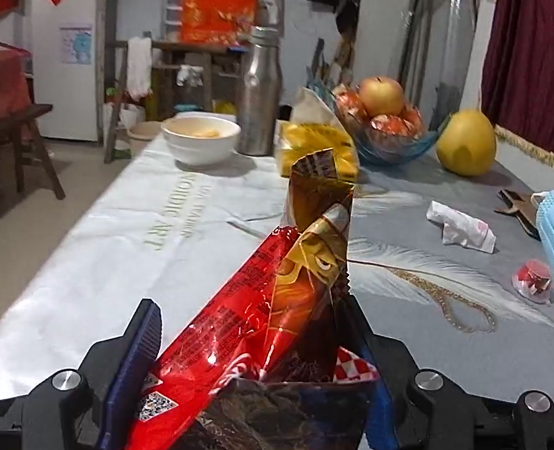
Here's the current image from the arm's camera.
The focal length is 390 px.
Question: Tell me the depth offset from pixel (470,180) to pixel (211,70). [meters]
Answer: 1.394 metres

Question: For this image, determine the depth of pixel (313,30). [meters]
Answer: 2.405 metres

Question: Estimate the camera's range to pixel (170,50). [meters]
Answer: 2.097 metres

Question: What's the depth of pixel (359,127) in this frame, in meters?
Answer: 0.636 metres

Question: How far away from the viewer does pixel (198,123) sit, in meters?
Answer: 0.620 metres

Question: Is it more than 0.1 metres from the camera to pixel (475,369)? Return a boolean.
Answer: true

